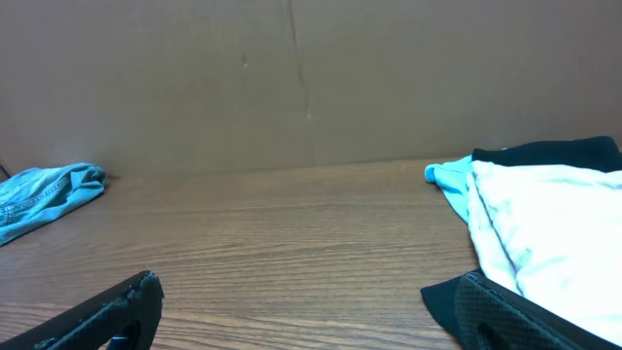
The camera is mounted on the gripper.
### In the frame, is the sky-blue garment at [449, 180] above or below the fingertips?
Above.

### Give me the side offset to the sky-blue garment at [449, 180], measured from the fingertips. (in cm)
21.1 centimeters right.

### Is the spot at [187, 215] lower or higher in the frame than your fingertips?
Higher.

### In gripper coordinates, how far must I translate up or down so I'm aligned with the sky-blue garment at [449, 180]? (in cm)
13.5 centimeters down.

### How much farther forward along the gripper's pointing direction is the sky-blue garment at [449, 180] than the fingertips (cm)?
Approx. 35.8 centimeters.

